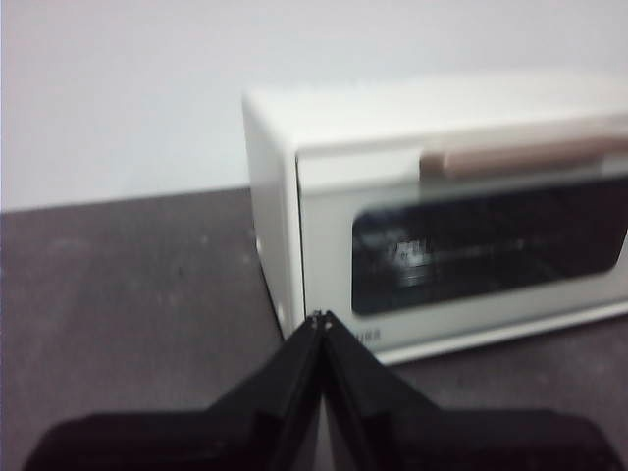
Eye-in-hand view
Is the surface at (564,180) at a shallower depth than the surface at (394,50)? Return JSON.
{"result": true}
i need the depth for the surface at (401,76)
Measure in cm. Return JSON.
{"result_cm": 74.7}
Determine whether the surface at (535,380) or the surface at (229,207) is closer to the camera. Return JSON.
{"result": "surface at (535,380)"}
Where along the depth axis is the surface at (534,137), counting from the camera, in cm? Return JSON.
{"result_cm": 27.1}
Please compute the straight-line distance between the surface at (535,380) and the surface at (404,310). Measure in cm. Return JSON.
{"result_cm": 12.6}
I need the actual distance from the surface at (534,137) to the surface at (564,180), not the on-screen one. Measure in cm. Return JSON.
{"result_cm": 4.6}
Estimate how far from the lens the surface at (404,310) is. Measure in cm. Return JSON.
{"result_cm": 31.9}
